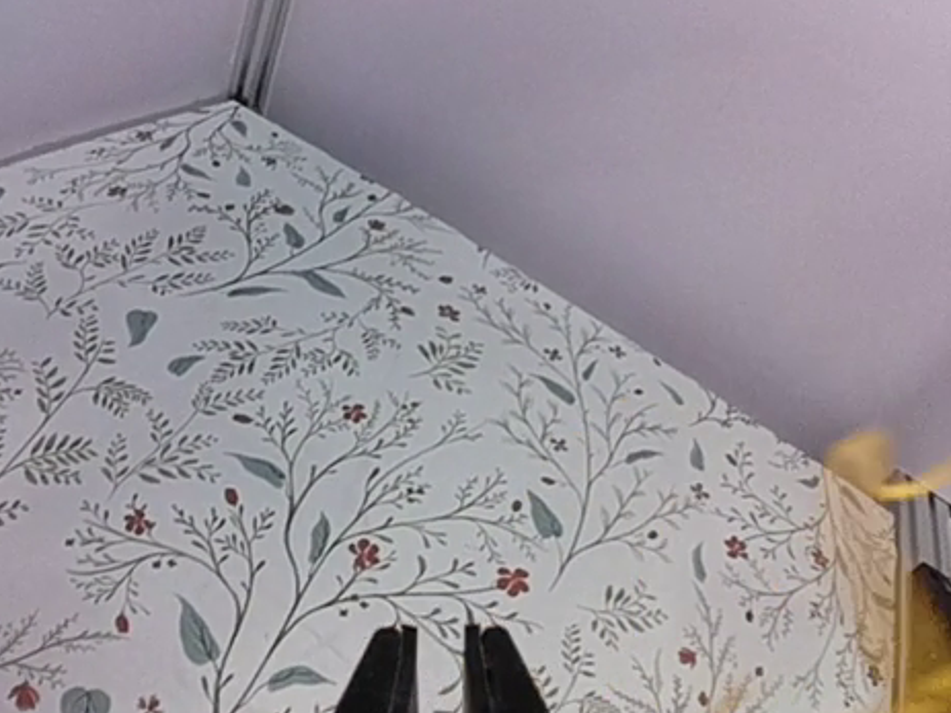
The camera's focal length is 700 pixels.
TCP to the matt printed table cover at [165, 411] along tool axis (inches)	8.5
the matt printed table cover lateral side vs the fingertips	left
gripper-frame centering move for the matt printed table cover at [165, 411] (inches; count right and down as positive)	[-5.6, 4.3]
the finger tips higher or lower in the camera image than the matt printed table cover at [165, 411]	lower
